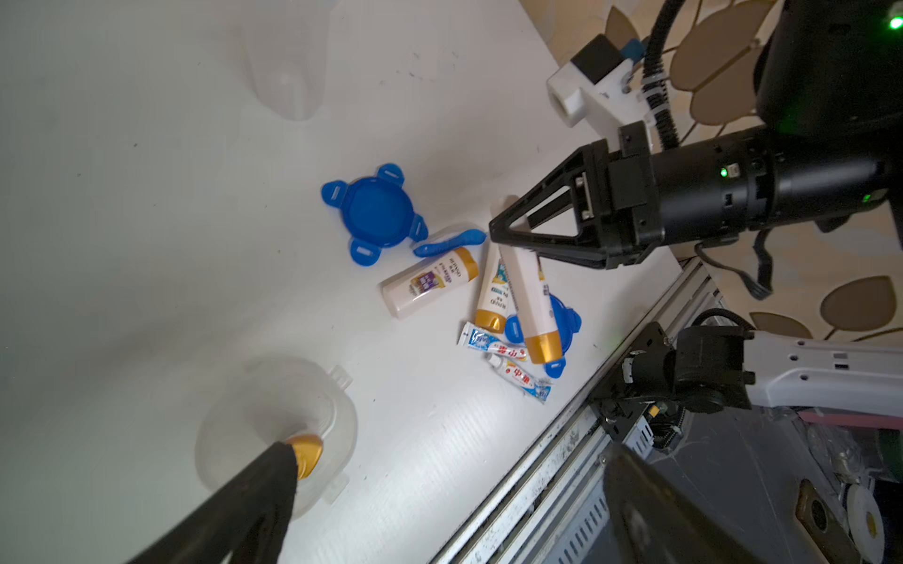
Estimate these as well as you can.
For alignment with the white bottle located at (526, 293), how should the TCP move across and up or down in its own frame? It's 0.061 metres to the right and 0.033 metres down.
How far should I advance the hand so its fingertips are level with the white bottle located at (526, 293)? Still 0.158 metres.
